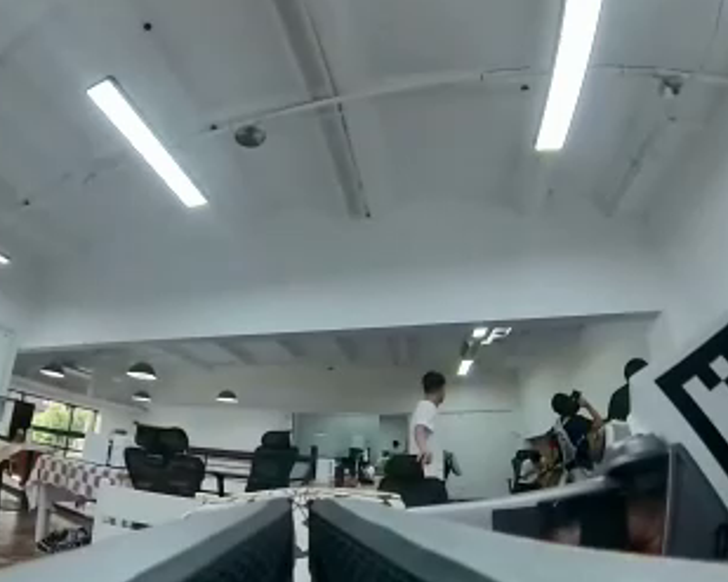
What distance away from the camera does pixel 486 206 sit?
361.5 cm

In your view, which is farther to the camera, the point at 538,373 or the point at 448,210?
the point at 538,373

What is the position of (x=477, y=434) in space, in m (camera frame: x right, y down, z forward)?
(1.757, 2.123, 5.066)

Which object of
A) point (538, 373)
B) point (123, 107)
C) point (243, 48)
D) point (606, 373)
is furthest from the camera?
point (538, 373)

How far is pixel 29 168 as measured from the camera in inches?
110.87

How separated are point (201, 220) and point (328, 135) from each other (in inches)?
83.23

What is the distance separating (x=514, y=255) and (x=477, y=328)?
2.607 ft

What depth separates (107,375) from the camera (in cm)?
482.6

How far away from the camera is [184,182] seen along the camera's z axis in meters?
2.347

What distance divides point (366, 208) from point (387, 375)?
250.8cm

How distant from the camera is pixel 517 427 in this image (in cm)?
502.5

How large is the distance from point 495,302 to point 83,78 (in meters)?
4.076

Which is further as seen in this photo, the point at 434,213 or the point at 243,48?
the point at 434,213

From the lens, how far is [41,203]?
10.874 ft

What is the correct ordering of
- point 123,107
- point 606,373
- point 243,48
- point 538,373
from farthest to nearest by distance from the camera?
point 538,373
point 606,373
point 243,48
point 123,107

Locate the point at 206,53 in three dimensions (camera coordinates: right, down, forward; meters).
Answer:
(-1.107, -1.835, 2.269)

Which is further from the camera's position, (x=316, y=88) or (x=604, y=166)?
(x=604, y=166)

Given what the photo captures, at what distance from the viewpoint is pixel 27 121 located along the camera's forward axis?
92.22 inches

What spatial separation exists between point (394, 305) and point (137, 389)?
4855mm

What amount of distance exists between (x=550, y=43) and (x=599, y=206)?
1851 mm

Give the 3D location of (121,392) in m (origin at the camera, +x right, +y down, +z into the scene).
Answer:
(-4.156, 1.706, 5.036)

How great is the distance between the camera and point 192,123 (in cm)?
282.1

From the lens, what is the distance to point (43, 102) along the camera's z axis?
2248 millimetres
